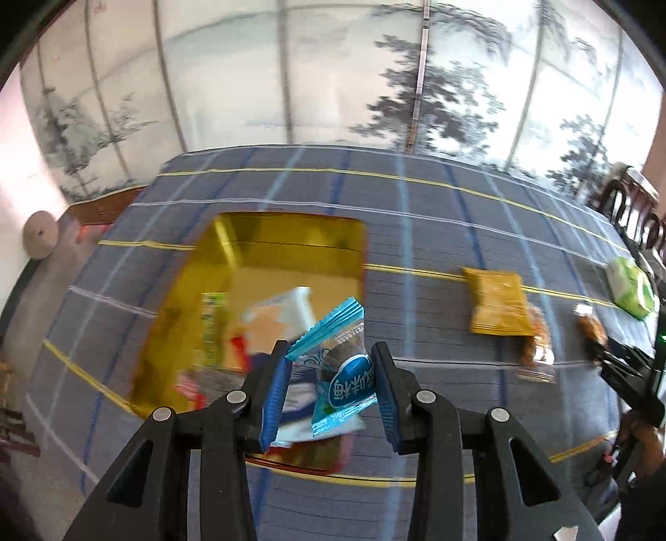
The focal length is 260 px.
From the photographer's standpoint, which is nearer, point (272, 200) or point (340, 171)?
point (272, 200)

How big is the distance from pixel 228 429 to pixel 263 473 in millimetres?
148

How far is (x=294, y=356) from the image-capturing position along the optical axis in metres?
0.105

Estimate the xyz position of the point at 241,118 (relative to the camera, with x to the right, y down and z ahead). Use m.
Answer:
(-0.366, -0.665, 0.838)

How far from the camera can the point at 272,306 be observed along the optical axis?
200 millimetres

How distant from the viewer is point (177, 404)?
186 millimetres

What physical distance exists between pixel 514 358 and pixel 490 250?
0.525 ft

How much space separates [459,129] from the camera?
777 mm

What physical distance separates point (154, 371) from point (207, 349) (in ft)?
0.187

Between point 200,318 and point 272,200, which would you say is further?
point 272,200

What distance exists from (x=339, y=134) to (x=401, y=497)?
3.465 ft

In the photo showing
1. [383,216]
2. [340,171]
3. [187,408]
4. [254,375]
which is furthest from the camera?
[340,171]

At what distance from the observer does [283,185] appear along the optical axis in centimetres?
39.5

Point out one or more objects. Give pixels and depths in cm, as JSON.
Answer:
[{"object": "gold tin", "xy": [267, 266], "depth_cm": 28.5}, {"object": "yellow packet", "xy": [498, 302], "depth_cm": 22.5}]

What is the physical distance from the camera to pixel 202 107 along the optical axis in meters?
0.766

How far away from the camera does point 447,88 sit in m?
0.648

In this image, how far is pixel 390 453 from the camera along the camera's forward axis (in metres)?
0.168

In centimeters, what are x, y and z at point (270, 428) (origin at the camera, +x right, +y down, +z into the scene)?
(-2.0, 4.7, 7.1)
